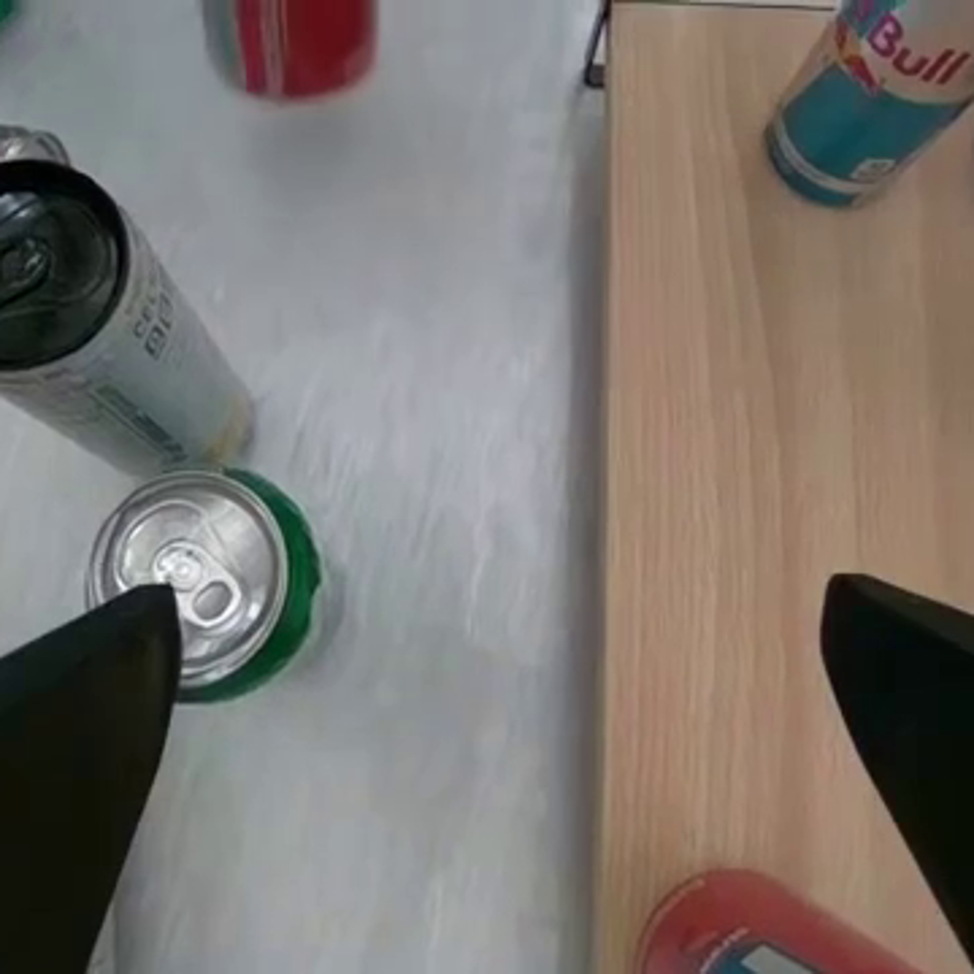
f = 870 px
Q1. Keeping the wooden board at (837, 442) where it is, which way must the red soda can at (290, 44) be moved to reach it, right or left?
A1. right

Q2. To get to the red soda can at (290, 44), does the green soda can at (206, 537) need to travel up or down in the frame?
A2. up

Q3. The gripper should line up with the green soda can at (206, 537); which way should it move sideways?
A3. left

Q4. When the wooden board at (837, 442) is moved to the red soda can at (290, 44), is the motion up or down in the image?
A4. up

